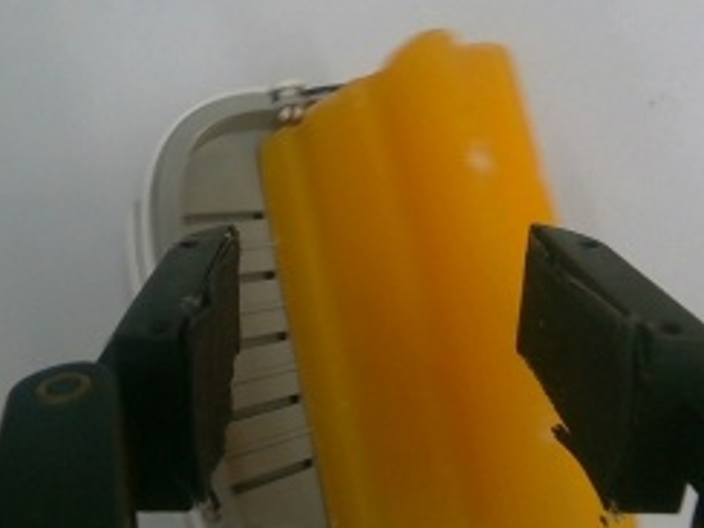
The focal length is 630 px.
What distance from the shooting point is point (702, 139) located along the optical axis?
234 mm

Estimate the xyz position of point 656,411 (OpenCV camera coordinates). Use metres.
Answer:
(0.034, 0.017, 0.073)

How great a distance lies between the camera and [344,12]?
21.9 centimetres

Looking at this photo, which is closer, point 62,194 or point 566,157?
point 62,194

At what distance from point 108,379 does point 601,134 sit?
0.21 meters

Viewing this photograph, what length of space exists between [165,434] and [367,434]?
9.7cm

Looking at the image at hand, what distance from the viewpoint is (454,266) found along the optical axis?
157 mm

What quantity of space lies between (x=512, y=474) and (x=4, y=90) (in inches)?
7.45

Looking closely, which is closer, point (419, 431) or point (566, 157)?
point (419, 431)

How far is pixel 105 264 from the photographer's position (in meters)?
0.20

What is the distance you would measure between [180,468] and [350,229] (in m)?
0.10

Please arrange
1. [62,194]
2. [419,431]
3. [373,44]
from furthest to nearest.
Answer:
[373,44], [62,194], [419,431]

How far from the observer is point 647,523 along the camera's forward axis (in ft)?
0.69

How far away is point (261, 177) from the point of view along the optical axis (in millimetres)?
183

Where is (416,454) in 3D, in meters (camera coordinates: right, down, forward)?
(0.016, 0.047, 0.158)

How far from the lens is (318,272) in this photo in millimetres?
173

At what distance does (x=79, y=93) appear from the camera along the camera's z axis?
0.20 meters

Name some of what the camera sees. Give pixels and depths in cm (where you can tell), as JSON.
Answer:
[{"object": "soap", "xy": [425, 295], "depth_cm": 15.9}, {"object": "slatted dish", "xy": [180, 165]}]
